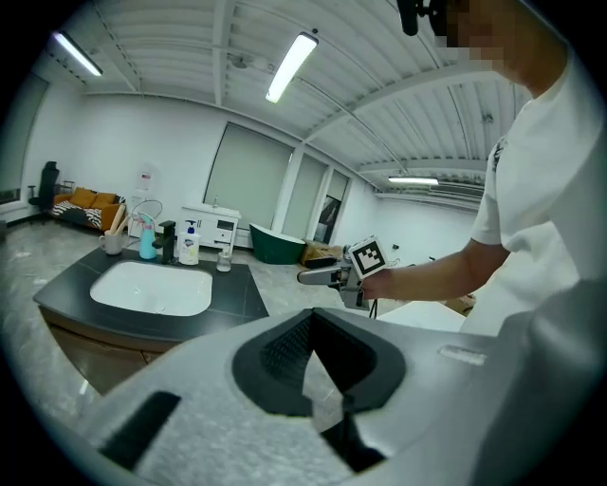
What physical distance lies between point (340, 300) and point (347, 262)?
2165 mm

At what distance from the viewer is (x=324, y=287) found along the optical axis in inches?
99.55

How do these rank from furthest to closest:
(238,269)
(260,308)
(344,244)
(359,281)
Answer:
(344,244), (238,269), (260,308), (359,281)

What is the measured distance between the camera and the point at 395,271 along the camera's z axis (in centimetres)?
27.4

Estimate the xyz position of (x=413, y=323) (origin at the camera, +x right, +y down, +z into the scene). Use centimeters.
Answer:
(96.0, 72.7, 98.7)

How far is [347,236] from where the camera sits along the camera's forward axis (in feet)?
14.594

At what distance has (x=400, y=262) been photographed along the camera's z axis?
3581mm

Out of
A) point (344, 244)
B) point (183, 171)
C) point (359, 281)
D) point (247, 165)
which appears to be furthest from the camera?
point (344, 244)

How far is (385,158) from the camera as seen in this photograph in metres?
2.801

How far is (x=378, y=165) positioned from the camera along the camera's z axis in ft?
10.027

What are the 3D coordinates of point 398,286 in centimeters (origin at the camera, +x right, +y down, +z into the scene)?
(19.4, 9.4, 26.1)

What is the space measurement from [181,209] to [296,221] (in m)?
2.531

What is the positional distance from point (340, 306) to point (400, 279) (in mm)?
2014

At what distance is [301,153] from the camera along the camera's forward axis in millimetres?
3079

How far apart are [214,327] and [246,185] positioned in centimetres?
311.2

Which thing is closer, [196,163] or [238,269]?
[238,269]

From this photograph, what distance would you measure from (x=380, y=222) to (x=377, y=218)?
18.5 cm

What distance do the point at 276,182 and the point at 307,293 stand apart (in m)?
2.516

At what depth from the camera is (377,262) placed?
0.264 meters

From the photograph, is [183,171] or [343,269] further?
[183,171]

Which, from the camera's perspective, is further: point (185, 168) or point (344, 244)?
point (344, 244)

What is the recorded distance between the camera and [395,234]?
13.328 ft

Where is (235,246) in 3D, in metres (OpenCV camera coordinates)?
(-1.537, 0.110, 2.958)
